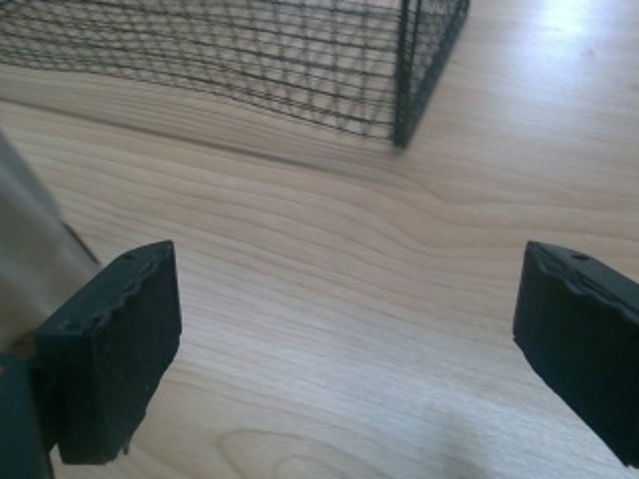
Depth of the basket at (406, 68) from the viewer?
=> 17.6 centimetres
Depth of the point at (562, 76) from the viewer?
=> 23.5 centimetres
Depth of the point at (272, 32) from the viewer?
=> 28.5 centimetres
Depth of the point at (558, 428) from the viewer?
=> 13.2 centimetres
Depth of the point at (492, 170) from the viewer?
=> 19.8 centimetres
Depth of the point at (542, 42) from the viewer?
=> 25.6 centimetres
